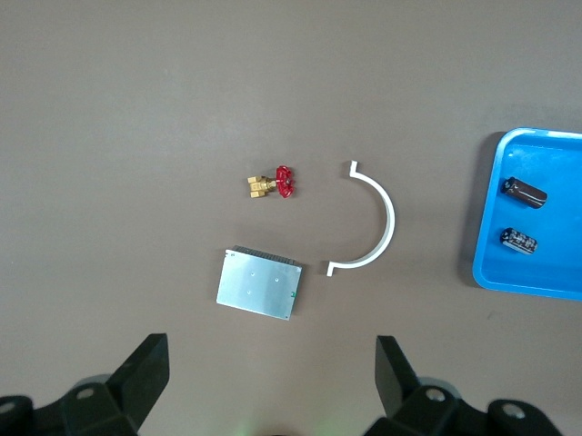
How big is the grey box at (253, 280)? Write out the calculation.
Real size ≈ 13.1 cm
Opposite edges: (222, 273), (297, 291)
Size in the image = √((297 − 222)² + (291 − 273)²) = 77 px
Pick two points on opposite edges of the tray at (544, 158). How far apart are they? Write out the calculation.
Real size ≈ 26.4 cm
Opposite edges: (526, 293), (544, 130)
Size in the image = √((544 − 526)² + (293 − 130)²) = 164 px
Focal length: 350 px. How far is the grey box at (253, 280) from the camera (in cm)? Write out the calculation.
Depth = focal length × real size ÷ size in the image = 350 × 13.1 ÷ 77 = 59.5 cm
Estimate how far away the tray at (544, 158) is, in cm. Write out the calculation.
Depth = focal length × real size ÷ size in the image = 350 × 26.4 ÷ 164 = 56.3 cm
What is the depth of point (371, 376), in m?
0.653
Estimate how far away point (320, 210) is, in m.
0.607
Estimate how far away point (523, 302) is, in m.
0.613
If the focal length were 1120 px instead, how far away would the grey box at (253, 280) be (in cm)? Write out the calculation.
Depth = focal length × real size ÷ size in the image = 1120 × 13.1 ÷ 77 = 190.5 cm
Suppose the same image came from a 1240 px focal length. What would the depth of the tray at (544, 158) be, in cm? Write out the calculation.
Depth = focal length × real size ÷ size in the image = 1240 × 26.4 ÷ 164 = 199.6 cm
